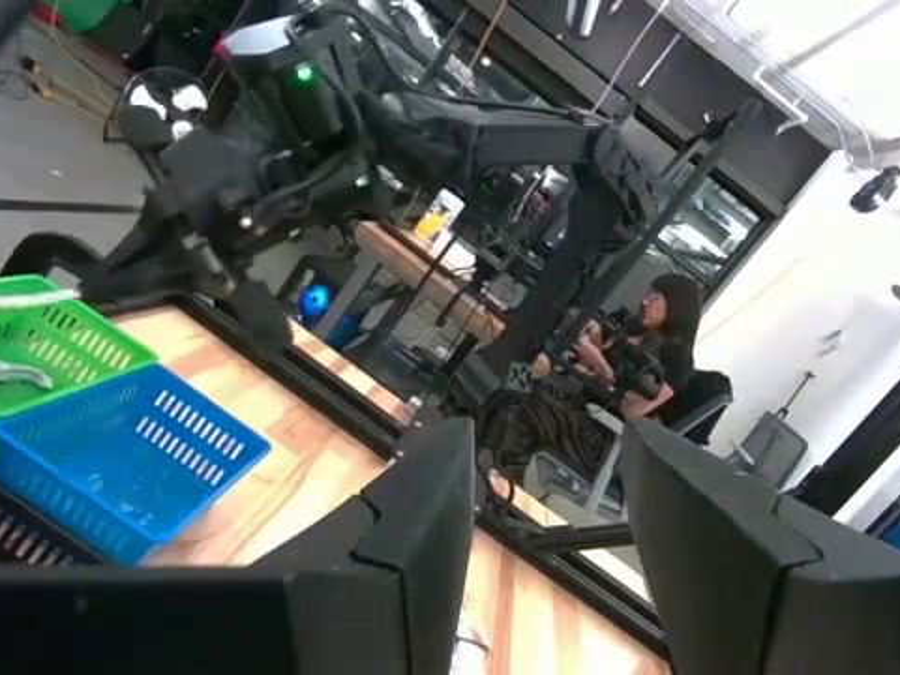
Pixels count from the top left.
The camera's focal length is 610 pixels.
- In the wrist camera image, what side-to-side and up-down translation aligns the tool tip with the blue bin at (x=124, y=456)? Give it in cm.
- The offset is 28.4 centimeters to the left and 17.3 centimeters down.
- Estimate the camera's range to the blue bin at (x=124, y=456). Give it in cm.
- Depth: 44.2 centimeters.
